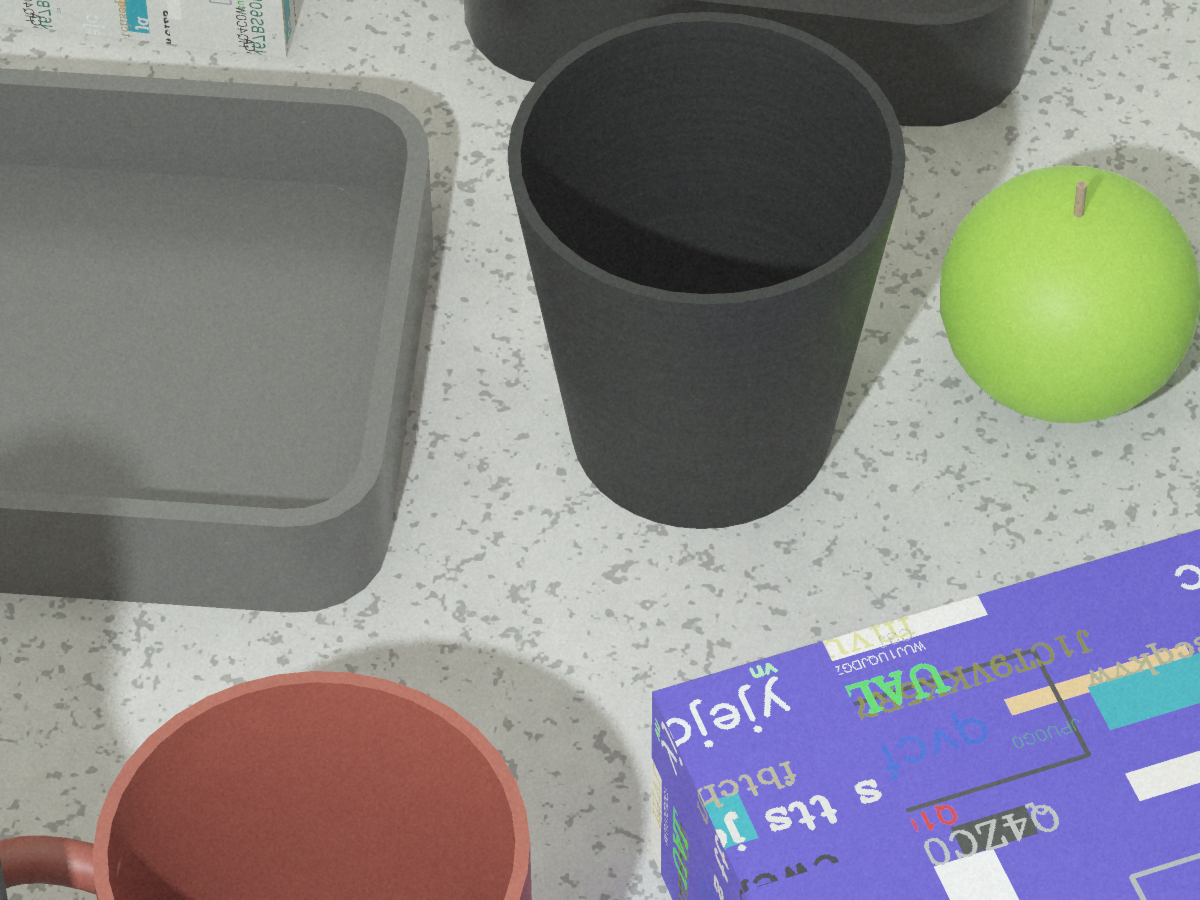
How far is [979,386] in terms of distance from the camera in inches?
45.02

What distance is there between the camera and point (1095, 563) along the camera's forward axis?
1.047m

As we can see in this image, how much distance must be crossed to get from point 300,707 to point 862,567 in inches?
7.35

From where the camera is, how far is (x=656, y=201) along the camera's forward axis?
1140 millimetres

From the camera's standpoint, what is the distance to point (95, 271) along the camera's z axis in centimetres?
118.3

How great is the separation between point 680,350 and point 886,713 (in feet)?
0.334

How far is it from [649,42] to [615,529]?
0.118 meters

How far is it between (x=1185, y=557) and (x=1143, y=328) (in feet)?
0.284

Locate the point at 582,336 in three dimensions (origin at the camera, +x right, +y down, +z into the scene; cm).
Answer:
(-0.4, -2.6, 108.2)

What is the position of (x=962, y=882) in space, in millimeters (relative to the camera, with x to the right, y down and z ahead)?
(76, 91, 993)

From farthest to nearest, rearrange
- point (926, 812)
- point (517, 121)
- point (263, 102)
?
1. point (263, 102)
2. point (517, 121)
3. point (926, 812)

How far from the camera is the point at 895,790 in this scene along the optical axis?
3.307ft

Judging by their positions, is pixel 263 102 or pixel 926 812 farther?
pixel 263 102

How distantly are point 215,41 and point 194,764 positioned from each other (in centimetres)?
29.8

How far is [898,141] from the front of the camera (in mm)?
1081

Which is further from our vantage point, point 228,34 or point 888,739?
point 228,34

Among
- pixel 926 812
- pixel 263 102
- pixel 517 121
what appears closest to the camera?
pixel 926 812

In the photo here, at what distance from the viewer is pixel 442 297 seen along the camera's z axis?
1.181 meters

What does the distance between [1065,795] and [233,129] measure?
30.7cm

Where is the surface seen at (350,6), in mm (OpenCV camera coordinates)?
(-66, -117, 1246)

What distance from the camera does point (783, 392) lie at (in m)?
1.089

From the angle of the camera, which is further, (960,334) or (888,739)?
(960,334)

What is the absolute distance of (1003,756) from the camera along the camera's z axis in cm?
101.4
